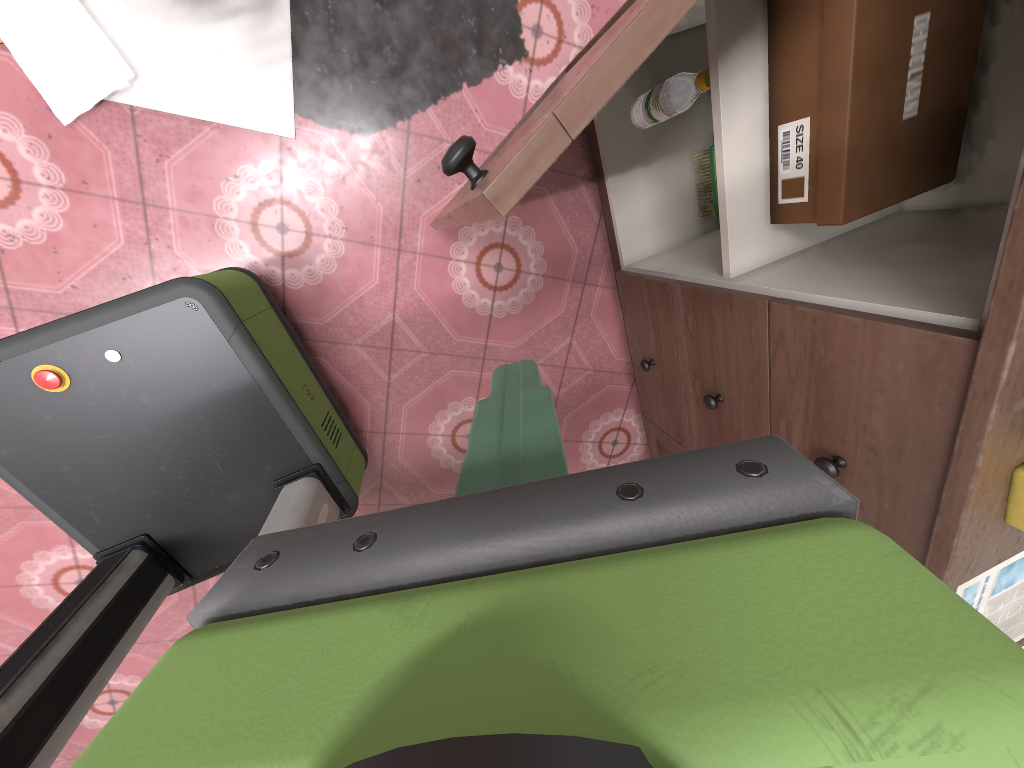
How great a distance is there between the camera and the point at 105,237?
76.7 centimetres

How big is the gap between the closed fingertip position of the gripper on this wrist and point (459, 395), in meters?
0.91

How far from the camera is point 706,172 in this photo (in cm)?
91.8

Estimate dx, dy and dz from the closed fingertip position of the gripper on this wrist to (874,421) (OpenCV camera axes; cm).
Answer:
(45.6, 4.7, 28.8)

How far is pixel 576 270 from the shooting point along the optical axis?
1028 millimetres

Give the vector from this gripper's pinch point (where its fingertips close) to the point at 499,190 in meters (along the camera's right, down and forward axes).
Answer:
(-0.010, -0.105, 0.017)

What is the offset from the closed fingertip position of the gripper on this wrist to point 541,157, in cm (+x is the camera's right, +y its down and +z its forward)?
(1.2, -12.2, 1.6)

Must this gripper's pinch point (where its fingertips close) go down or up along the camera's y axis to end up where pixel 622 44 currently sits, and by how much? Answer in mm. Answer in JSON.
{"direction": "up", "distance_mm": 174}

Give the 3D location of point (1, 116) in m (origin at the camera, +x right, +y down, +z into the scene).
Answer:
(-0.918, -0.481, 0.672)

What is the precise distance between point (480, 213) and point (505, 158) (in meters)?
0.04

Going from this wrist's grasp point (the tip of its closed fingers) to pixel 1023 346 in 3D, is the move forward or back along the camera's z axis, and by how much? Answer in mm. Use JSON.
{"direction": "forward", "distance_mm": 137}

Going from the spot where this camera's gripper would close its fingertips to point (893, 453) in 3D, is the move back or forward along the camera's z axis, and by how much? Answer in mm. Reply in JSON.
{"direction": "forward", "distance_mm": 281}

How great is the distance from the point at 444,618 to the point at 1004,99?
0.95 metres

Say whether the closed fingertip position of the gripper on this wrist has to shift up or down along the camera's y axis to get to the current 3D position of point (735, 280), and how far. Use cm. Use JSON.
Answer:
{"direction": "up", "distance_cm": 17.7}

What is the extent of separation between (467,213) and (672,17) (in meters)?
0.17

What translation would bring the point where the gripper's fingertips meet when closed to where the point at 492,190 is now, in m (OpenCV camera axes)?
(-0.014, -0.105, 0.016)

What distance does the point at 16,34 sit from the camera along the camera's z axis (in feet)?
2.09

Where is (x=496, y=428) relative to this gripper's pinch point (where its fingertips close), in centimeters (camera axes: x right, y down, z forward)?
(-0.9, 1.4, -6.4)

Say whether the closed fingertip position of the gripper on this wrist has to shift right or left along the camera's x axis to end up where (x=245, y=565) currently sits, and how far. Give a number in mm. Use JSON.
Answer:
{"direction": "left", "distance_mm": 56}

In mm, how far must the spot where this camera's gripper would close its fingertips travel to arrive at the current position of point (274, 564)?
129
